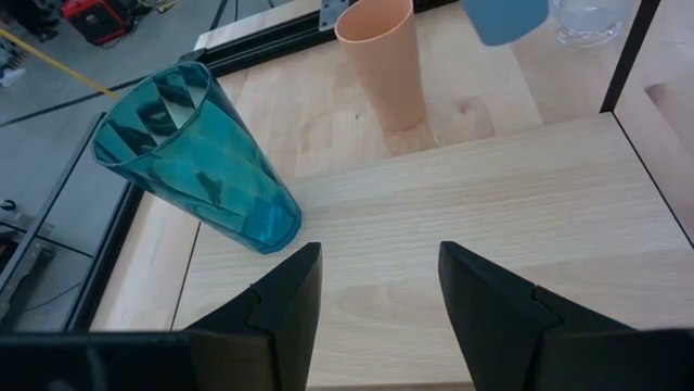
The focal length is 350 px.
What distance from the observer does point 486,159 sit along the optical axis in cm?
30.4

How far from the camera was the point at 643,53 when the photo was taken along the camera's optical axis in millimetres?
362

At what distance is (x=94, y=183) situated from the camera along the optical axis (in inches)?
85.35

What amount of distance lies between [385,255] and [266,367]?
0.23 meters

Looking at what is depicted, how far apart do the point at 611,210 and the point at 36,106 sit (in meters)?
4.33

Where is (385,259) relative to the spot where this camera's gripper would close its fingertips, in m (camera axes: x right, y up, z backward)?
(0.019, -0.029, -0.175)

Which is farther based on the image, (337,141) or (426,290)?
(337,141)

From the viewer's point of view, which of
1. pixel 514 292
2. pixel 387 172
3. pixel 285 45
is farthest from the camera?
pixel 285 45

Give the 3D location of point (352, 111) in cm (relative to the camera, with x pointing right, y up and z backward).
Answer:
(0.4, 11.6, -46.2)

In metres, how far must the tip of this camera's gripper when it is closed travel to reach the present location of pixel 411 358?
0.16

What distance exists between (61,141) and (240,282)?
3.16m

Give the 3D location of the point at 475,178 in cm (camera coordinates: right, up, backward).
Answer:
(10.7, 1.8, -29.8)

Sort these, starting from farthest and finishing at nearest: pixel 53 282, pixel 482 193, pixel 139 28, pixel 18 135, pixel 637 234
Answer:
pixel 139 28 → pixel 18 135 → pixel 53 282 → pixel 482 193 → pixel 637 234

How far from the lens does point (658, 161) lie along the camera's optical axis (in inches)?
11.72

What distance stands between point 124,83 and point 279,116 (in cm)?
303.7

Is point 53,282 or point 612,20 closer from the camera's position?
point 612,20

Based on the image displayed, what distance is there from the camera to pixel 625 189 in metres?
0.25

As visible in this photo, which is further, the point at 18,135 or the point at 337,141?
the point at 18,135

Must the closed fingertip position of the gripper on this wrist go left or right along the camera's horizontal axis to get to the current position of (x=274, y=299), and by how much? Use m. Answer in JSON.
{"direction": "left", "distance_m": 0.025}

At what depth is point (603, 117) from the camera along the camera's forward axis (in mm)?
288

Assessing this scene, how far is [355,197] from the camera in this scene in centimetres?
32.9

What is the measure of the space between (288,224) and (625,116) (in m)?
0.33

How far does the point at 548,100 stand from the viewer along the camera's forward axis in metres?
0.37

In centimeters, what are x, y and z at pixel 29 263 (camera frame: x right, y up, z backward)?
(-165.8, -33.1, -180.0)

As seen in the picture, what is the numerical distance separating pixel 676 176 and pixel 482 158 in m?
0.16

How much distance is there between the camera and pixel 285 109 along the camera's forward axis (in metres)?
0.52

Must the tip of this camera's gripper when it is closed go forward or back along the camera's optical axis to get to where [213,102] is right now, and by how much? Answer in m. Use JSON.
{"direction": "forward", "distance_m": 0.103}
